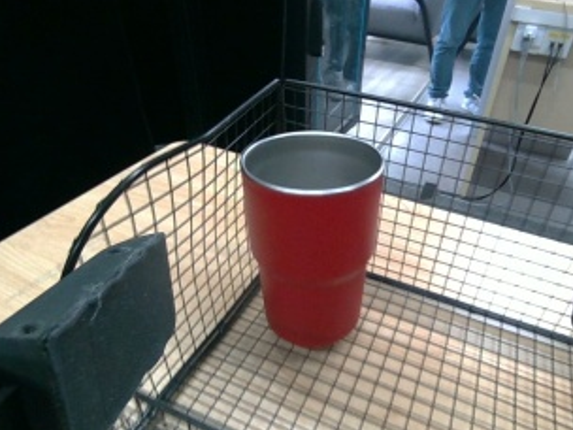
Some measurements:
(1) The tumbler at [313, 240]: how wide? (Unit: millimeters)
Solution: The tumbler at [313, 240] measures 74mm across.
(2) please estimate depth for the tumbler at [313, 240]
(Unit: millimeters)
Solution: Along the camera's viewing axis, the tumbler at [313, 240] is 225mm out.
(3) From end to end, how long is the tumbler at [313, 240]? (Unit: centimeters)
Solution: The span of the tumbler at [313, 240] along its longest direction is 14.8cm.
